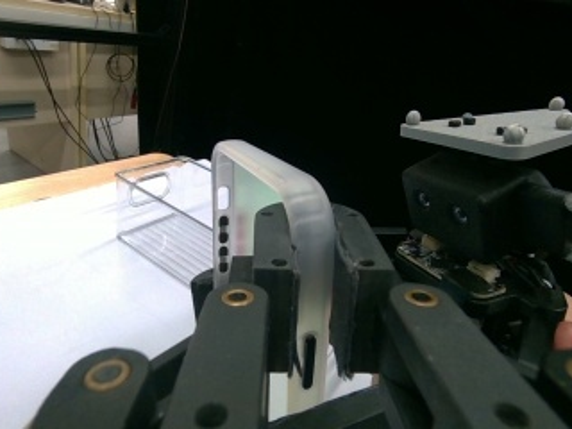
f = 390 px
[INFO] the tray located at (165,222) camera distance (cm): 44
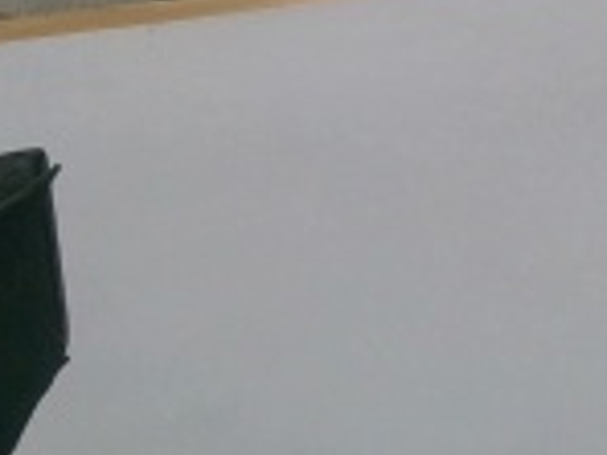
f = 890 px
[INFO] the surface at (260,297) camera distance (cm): 27
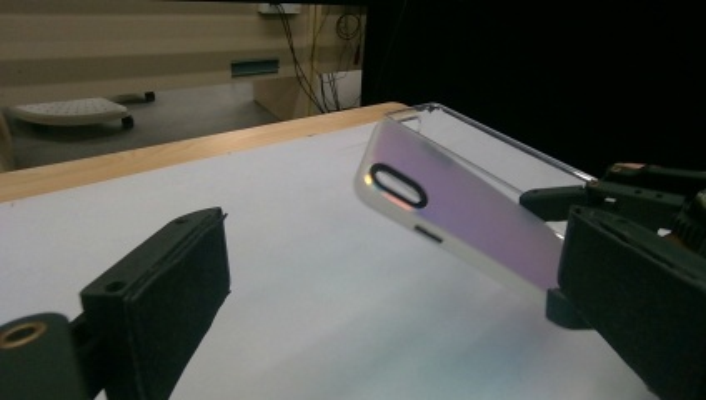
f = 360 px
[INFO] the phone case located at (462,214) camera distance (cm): 19
